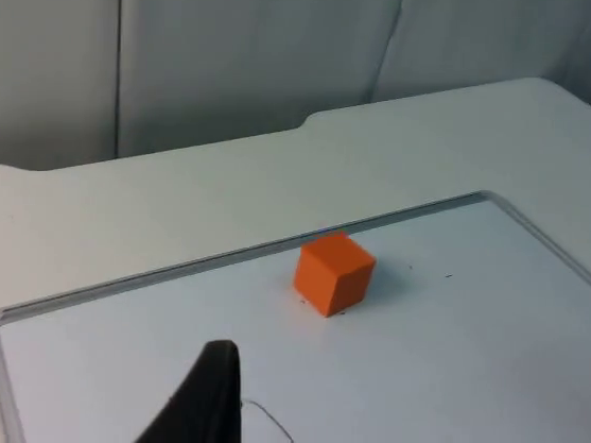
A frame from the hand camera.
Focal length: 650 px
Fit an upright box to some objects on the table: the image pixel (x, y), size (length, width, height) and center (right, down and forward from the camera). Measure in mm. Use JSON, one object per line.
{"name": "orange cube", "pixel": [333, 272], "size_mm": [50, 49, 59], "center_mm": [33, 54, 600]}

